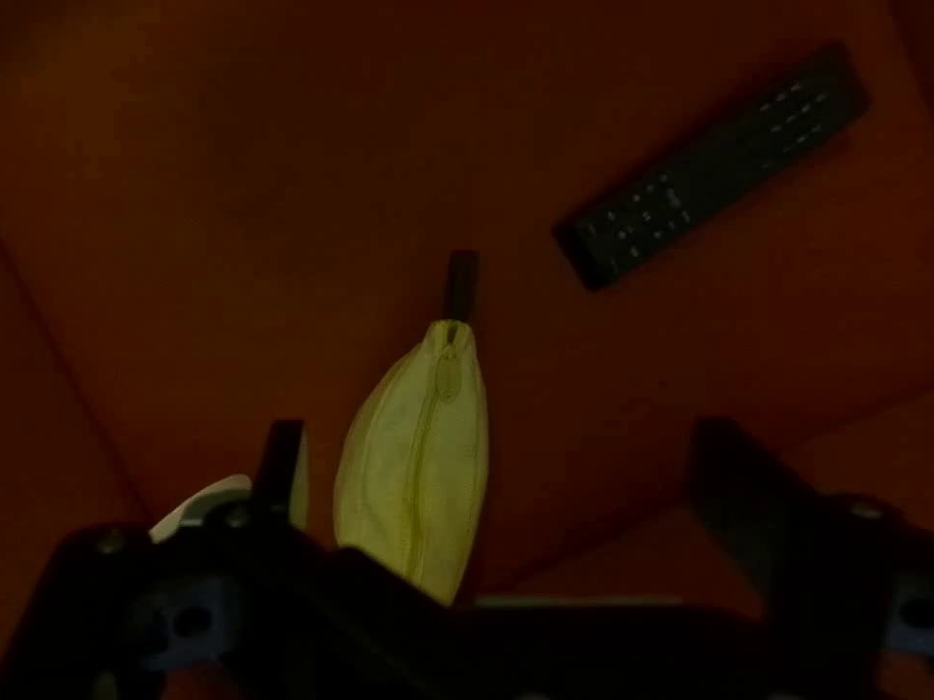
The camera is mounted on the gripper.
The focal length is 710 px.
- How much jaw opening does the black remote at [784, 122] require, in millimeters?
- About 43 millimeters.
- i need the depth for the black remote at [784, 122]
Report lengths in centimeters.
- I'd say 40.4 centimeters.
